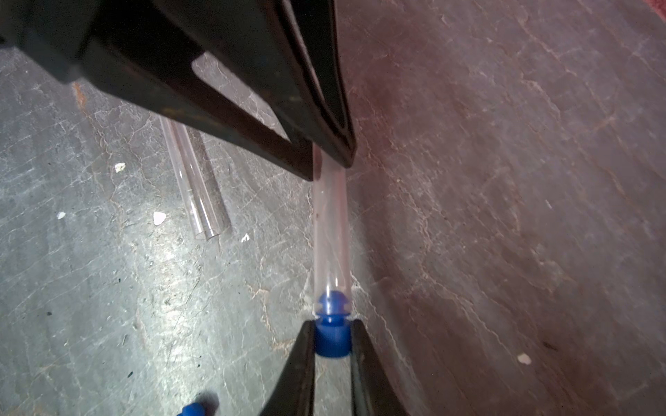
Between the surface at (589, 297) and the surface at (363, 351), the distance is 17.5 centimetres.
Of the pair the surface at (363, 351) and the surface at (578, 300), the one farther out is the surface at (578, 300).
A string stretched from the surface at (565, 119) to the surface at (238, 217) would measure 26.8 centimetres.
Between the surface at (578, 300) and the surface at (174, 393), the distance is 25.1 centimetres.
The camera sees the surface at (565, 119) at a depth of 19.1 centimetres.
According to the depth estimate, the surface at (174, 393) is 13.0 centimetres from the camera.
